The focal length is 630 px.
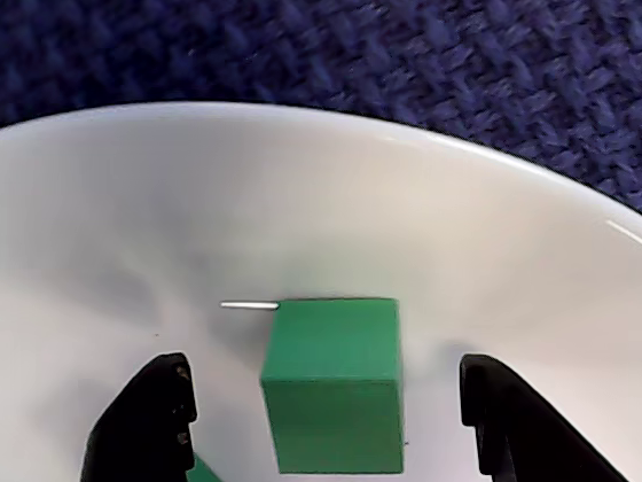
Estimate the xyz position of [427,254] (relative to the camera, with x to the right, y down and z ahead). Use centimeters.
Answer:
(1.7, 0.2, 10.2)

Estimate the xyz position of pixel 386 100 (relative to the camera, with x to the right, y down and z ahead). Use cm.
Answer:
(1.0, -2.2, 9.7)

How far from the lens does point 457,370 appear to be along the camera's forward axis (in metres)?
0.114

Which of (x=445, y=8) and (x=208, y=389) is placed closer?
(x=445, y=8)

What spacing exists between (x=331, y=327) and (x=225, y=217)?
2.6 cm

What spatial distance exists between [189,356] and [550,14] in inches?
3.60

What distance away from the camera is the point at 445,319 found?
0.110 metres

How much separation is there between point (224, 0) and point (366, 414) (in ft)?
0.225

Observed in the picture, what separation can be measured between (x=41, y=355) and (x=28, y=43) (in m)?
0.064

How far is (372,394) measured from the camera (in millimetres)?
91

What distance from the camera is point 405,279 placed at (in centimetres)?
10.6

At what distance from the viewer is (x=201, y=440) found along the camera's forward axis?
4.98 inches

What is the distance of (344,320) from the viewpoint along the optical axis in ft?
0.338

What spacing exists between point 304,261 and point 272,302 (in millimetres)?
12

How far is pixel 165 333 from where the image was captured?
0.394ft

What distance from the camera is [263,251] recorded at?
10.9 cm

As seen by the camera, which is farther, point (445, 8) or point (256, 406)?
point (256, 406)

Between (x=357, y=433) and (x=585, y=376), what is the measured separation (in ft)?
0.144

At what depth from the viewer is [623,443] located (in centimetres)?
10.7

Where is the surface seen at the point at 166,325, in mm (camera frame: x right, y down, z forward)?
(-31, 16, 119)
